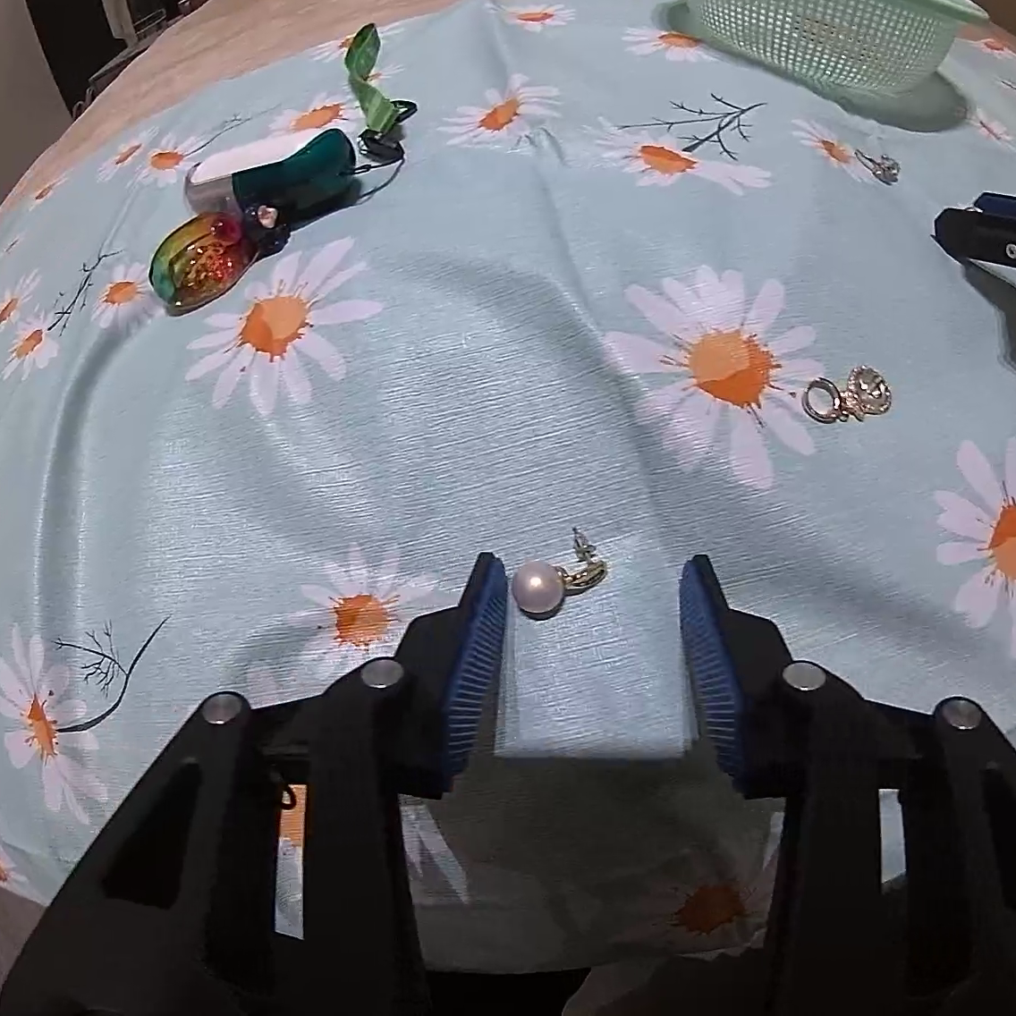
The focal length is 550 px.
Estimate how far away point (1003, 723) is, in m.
0.095
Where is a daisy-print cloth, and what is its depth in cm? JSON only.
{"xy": [613, 258], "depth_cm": 15.3}
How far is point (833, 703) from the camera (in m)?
0.070
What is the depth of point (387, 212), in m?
0.171
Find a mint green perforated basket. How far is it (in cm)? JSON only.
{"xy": [817, 8], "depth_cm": 19.2}
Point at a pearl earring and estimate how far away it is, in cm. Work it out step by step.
Pixel: (538, 586)
Opposite edges: (517, 604), (594, 549)
Size in the image = √((594 - 517)² + (604 - 549)²) = 95 px
Physical size ≈ 2.0 cm
Depth = focal length × physical size / size in the image = 550 × 2.0 / 95 = 11.6 cm
